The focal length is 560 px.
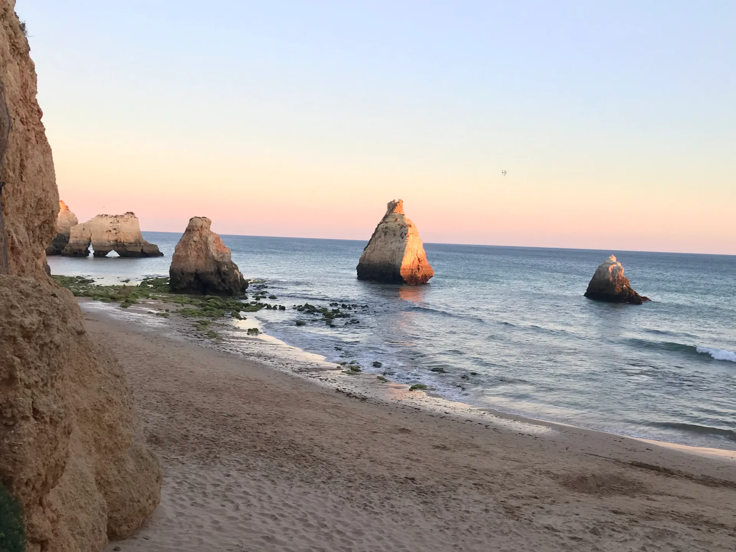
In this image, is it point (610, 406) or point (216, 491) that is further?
point (610, 406)

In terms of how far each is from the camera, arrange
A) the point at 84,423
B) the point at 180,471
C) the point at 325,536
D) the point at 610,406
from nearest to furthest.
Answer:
the point at 84,423
the point at 325,536
the point at 180,471
the point at 610,406

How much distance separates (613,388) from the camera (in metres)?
19.6

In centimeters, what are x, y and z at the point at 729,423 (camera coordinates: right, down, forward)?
(1028, 418, 1602)

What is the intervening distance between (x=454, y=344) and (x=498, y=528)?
1943 centimetres

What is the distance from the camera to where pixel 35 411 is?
4.31 metres

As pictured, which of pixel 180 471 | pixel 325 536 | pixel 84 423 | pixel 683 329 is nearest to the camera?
pixel 84 423

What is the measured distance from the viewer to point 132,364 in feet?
52.1

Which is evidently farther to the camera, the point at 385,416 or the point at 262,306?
the point at 262,306

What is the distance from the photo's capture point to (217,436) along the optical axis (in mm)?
10641

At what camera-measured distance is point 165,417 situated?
37.2 feet

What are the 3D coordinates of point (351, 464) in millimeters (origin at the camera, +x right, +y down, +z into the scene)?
(-289, 3345, 9984)

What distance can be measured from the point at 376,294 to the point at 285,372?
1223 inches

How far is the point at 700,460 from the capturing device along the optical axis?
1256 centimetres

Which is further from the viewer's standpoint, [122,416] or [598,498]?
[598,498]

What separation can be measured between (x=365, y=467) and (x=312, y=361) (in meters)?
11.4

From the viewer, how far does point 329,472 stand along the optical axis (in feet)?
31.0

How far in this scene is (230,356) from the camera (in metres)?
20.0

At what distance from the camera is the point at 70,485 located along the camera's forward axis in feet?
17.6

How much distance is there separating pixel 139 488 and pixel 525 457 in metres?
7.95

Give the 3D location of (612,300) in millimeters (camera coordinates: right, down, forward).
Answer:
(22065, 2232, 50875)

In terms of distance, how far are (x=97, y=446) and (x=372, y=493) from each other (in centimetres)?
425

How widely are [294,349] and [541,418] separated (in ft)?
36.1
